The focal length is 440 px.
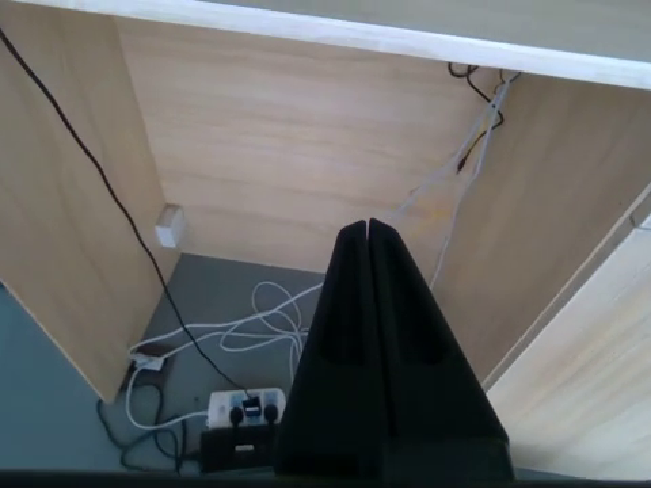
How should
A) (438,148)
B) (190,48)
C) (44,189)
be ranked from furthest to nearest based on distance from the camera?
(438,148), (190,48), (44,189)

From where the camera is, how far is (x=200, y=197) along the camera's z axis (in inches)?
43.19

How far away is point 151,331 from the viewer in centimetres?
112.2

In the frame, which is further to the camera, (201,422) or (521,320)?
(201,422)

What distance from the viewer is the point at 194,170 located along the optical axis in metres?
1.035

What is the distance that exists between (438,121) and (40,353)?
3.483 ft

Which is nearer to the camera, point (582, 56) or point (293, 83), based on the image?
point (582, 56)

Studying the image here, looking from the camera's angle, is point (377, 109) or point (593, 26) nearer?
point (593, 26)

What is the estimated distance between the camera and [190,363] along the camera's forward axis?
42.81 inches

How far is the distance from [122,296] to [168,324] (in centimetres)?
17.8

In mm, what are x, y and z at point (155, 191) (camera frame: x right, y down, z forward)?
(-382, -117, 1052)

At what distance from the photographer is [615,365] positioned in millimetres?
578

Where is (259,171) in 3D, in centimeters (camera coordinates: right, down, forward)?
(-14.0, -15.9, 101.5)

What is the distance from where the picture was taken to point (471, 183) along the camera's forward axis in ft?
3.012

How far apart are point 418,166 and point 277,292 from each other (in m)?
0.505

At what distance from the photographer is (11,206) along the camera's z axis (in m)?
0.636

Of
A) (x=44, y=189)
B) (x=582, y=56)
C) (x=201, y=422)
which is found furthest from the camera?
(x=201, y=422)

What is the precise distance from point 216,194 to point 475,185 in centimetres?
58.5

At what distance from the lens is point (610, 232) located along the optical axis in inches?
17.14

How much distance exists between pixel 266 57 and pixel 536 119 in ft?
1.529

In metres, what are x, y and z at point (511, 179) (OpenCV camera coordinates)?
(0.293, -0.099, 0.702)

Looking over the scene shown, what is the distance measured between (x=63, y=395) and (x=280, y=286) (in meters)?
0.552

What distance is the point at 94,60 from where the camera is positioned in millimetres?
761
